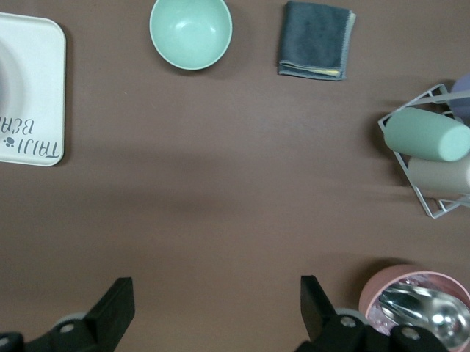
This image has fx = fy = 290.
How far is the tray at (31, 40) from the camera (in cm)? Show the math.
Real size: about 26.8 cm
Edges: (32, 17), (32, 164)
Size in the image = 164 - 17 = 147 px
Depth = focal length * real size / size in the image = 290 * 26.8 / 147 = 52.9 cm
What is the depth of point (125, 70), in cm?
52.4
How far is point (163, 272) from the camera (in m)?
0.58
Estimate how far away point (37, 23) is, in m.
0.51
